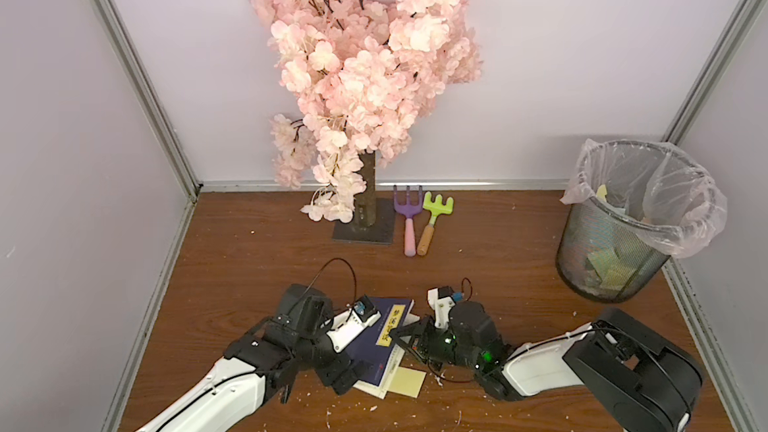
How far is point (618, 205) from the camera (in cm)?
103.3
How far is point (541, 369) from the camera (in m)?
0.63
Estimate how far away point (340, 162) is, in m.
0.78
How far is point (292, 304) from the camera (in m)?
0.66
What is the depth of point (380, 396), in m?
0.89
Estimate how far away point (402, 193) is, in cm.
121.8
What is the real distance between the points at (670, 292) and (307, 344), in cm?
79.7
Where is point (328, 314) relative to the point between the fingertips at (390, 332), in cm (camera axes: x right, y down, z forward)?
-10.4, -5.6, -12.0
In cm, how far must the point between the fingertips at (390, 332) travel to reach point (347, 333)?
17.7
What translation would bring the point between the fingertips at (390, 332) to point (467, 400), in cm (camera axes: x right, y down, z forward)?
14.2, 12.1, -2.8
